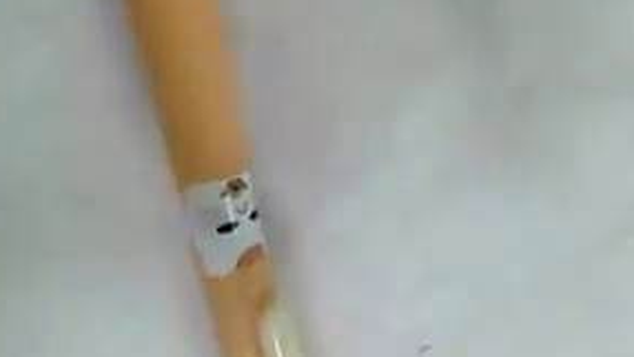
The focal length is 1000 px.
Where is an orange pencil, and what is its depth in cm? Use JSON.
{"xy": [174, 23], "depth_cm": 13.7}
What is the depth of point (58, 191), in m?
0.144
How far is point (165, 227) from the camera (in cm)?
14.8
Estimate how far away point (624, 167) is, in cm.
15.3
